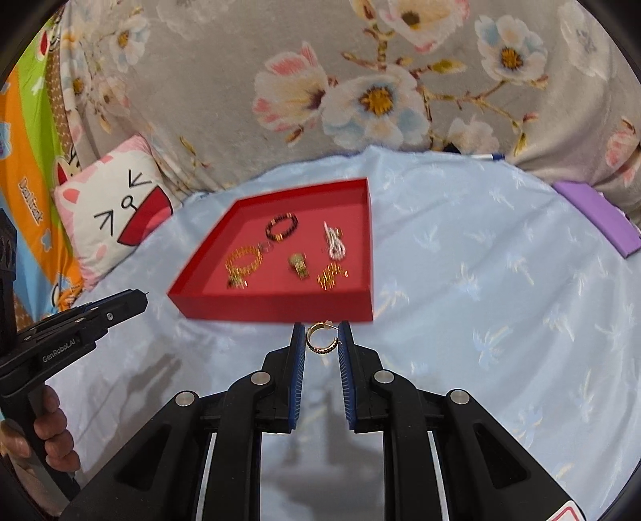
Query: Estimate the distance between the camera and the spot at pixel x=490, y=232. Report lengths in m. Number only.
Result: 0.292
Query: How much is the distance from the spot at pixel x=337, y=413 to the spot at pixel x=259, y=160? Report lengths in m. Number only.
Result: 0.569
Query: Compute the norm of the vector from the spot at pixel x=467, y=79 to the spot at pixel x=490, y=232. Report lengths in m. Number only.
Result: 0.316
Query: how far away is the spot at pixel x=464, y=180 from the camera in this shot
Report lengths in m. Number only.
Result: 0.357
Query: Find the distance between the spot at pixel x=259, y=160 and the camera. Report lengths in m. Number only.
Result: 0.559
